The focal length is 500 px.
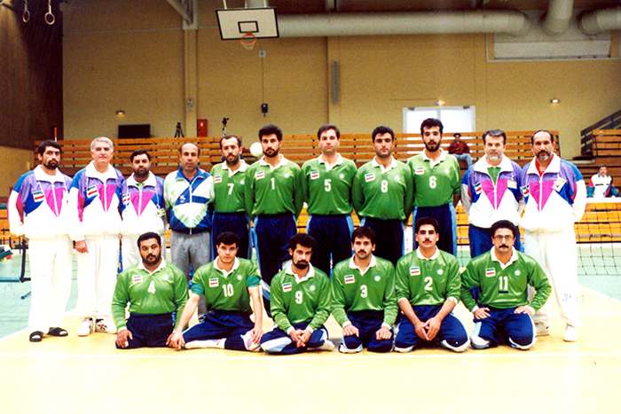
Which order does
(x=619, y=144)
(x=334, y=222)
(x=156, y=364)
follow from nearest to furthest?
(x=156, y=364) → (x=334, y=222) → (x=619, y=144)

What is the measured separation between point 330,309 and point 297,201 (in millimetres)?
1282

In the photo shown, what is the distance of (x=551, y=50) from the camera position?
18.7 meters

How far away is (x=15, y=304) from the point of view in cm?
746

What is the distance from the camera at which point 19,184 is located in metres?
5.47

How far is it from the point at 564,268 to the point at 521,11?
15.8 metres

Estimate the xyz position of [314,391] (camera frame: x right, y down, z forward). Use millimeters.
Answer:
(30, 1377, 3736)

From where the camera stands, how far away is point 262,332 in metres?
4.95

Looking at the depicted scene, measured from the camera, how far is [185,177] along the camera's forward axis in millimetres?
5832

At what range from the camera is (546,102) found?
62.3ft

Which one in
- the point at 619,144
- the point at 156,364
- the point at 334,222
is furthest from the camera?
the point at 619,144

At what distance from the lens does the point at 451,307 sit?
16.0 ft

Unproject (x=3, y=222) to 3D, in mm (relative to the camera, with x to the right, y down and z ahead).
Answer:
(-8503, 417, 13852)

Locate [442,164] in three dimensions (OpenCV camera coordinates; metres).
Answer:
(1.43, -0.46, 5.44)

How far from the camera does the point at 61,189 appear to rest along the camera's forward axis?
18.3 ft

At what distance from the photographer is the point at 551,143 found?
521 centimetres

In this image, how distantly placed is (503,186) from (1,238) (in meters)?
12.8

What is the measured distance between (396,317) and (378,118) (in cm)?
1503

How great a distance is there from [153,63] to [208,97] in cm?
262

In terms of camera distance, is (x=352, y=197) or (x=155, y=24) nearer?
(x=352, y=197)

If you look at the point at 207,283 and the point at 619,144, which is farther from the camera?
the point at 619,144

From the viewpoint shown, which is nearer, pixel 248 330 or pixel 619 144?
pixel 248 330

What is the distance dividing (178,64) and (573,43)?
1503cm
